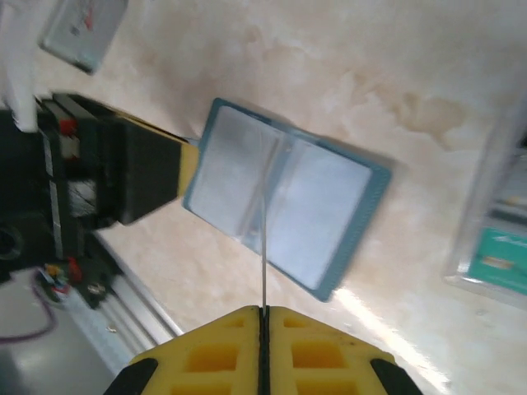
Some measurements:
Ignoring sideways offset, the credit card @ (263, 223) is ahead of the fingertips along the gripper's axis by fifteen centimetres.
